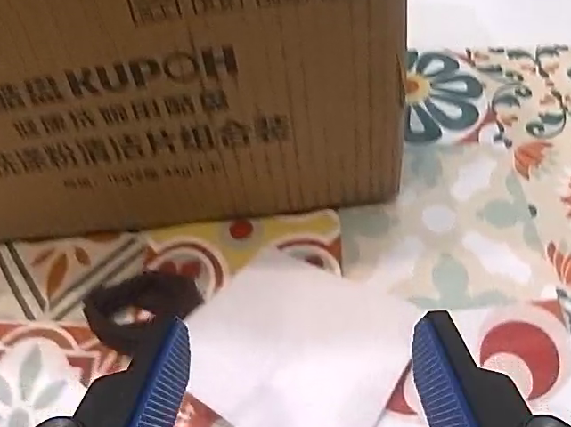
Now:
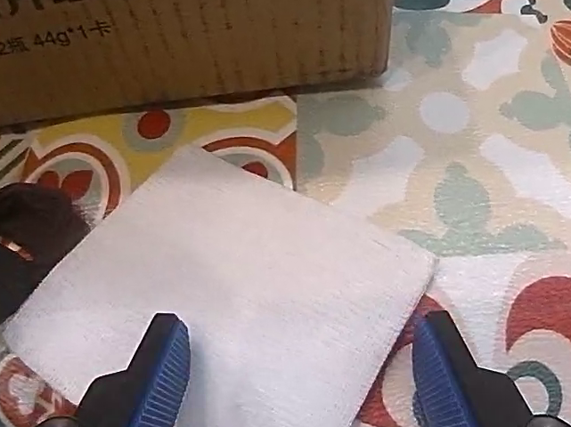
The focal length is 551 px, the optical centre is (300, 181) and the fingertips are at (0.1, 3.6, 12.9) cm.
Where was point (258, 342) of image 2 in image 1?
[313, 371]
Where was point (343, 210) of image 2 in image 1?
[372, 286]
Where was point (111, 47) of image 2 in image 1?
[219, 179]
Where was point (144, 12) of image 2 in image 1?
[245, 158]
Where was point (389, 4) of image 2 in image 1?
[401, 150]
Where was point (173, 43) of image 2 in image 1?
[261, 177]
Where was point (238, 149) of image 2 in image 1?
[301, 247]
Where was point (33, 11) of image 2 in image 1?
[168, 154]
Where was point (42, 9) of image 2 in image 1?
[175, 153]
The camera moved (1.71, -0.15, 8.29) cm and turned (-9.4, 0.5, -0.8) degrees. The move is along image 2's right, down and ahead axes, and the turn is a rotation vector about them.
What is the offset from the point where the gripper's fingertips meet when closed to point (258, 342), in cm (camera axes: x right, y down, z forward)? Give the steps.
Match in image 1: (313, 371)
Lens distortion: too large to triangulate
Depth by eye ≈ 12.2 cm
Right of the camera ≈ -1.0 cm
Down from the camera ≈ 3.7 cm
From the fingertips = (right, down, depth) − fingertips = (-1.0, 3.7, 12.2) − (0.1, 3.6, 12.9) = (-1.1, 0.1, -0.7) cm
If I closed now, would that point be between the fingertips? yes
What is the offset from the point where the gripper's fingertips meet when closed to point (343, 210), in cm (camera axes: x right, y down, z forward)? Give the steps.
Match in image 1: (372, 286)
Lens distortion: too large to triangulate
Depth by eye ≈ 14.7 cm
Right of the camera = (x − centre x) × depth ÷ focal length = (343 − 300) × 14.7 ÷ 551 = 1.1 cm
Down from the camera = (y − centre y) × depth ÷ focal length = (210 − 181) × 14.7 ÷ 551 = 0.8 cm
From the fingertips = (right, down, depth) − fingertips = (1.1, 0.8, 14.7) − (0.1, 3.6, 12.9) = (1.0, -2.8, 1.8) cm
If I closed now, would that point be between the fingertips? no
